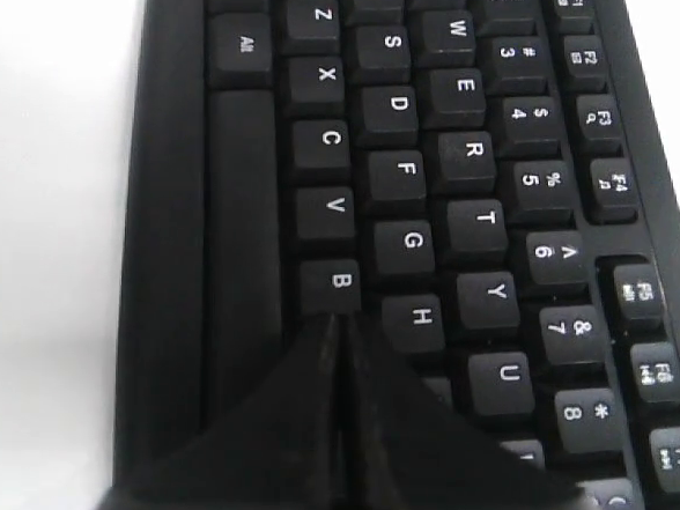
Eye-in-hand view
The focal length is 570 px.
With respect to the fingers, the keyboard at (x=419, y=148) is located on the right.
Seen from the gripper's frame, the fingertips reach the space bar at (x=244, y=272) by moving 1 inch to the left, 1 inch up and 1 inch forward.
The approach depth from the fingertips to the keyboard at (x=419, y=148) is about 2 inches.
